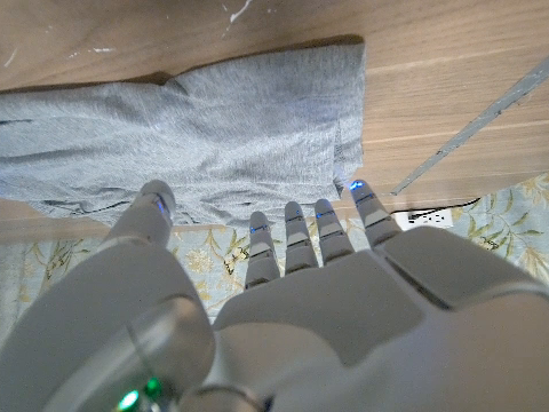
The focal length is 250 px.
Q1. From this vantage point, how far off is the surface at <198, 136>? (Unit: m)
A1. 0.202

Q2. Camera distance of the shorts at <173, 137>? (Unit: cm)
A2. 20.1

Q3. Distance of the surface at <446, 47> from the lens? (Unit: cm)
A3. 15.7

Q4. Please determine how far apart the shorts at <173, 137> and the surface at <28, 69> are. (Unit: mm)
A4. 87

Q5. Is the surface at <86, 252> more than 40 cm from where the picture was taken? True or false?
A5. True

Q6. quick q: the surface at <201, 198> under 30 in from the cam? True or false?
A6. True

